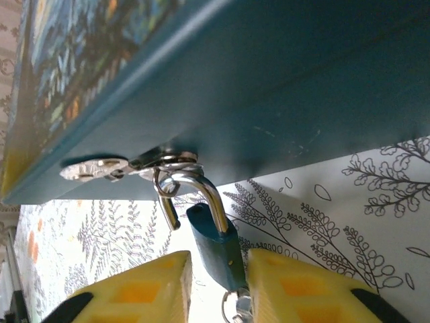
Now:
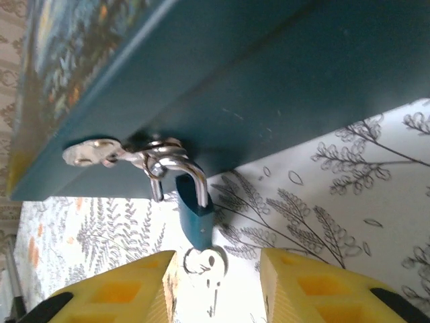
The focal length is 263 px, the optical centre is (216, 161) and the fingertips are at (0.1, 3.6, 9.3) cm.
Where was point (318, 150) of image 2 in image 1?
[351, 163]
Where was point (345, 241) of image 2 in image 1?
[382, 270]
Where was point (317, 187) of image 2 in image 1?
[349, 205]
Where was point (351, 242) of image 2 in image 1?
[390, 272]
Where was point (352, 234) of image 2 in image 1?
[391, 262]
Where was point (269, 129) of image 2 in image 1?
[301, 146]
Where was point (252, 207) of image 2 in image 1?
[270, 221]
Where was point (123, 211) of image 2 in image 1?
[126, 213]
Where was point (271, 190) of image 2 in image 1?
[293, 204]
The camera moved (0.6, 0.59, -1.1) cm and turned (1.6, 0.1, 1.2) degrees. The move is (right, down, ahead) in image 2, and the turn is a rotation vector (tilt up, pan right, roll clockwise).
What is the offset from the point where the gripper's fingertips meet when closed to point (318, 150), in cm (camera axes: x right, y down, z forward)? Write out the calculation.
Same point in image 1: (351, 163)
Lens distortion: small
Corrected for the turn = (351, 163) rotated by (-1.6, -0.1, -1.2) degrees = (351, 168)
Shift in x = 351 - 318 = 33 px
Pixels from centre = 351 - 216 = 135 px
Depth = (focal length × move right - pixels from centre × move ahead) / shift = (263 × 0.6 - 135 × (-1.1)) / 33 = (157.8 - (-148.5)) / 33 = 306.3 / 33 = 9.3 cm
Right of the camera = (x - centre x) × depth / focal length = (318 - 216) × 9.3 / 263 = 3.6 cm
Down from the camera = (y - centre y) × depth / focal length = (150 - 161) × 9.3 / 263 = -0.4 cm
From the fingertips = (right, down, depth) - fingertips = (3.6, -0.4, 9.3) - (0.1, 3.6, 9.3) = (3.5, -4.0, 0.0) cm
Is that point where the fingertips would close? no
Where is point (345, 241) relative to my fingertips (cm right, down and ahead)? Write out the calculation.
Same point in image 1: (382, 270)
Lens distortion: small
Corrected for the turn = (382, 270) rotated by (-1.6, -0.1, -1.2) degrees = (386, 275)
Shift in x = 386 - 345 = 41 px
Pixels from centre = 386 - 216 = 170 px
Depth = (focal length × move right - pixels from centre × move ahead) / shift = (263 × 0.6 - 170 × (-1.1)) / 41 = (157.8 - (-187)) / 41 = 344.8 / 41 = 8.4 cm
Right of the camera = (x - centre x) × depth / focal length = (345 - 216) × 8.4 / 263 = 4.1 cm
Down from the camera = (y - centre y) × depth / focal length = (241 - 161) × 8.4 / 263 = 2.6 cm
From the fingertips = (right, down, depth) - fingertips = (4.1, 2.6, 8.4) - (0.1, 3.6, 9.3) = (4.0, -1.0, -0.9) cm
Is that point where the fingertips would close? maybe
